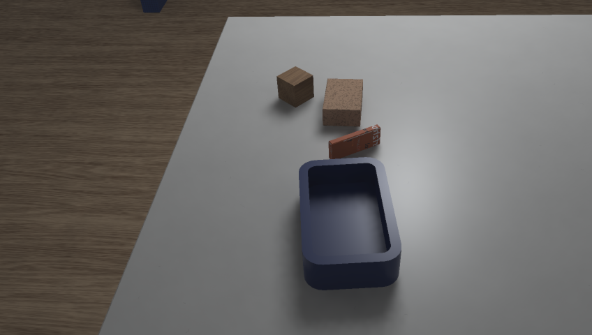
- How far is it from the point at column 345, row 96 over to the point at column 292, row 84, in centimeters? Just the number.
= 6
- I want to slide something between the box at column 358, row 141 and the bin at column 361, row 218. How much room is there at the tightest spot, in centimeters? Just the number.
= 4
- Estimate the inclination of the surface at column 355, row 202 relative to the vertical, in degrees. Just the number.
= 90
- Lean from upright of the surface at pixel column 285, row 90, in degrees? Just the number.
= 0
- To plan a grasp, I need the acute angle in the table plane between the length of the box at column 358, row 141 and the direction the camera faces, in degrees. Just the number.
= 67
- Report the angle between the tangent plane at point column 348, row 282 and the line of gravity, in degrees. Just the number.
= 0
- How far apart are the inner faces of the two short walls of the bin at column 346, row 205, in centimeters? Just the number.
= 11
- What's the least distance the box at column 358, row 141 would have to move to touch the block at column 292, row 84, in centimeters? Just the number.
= 10
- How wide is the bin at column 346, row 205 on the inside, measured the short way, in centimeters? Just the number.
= 7
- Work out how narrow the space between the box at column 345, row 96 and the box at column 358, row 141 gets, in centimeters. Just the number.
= 3
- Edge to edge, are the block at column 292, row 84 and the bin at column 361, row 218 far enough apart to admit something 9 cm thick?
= Yes.
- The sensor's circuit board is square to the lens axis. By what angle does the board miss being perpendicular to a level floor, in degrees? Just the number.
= 41
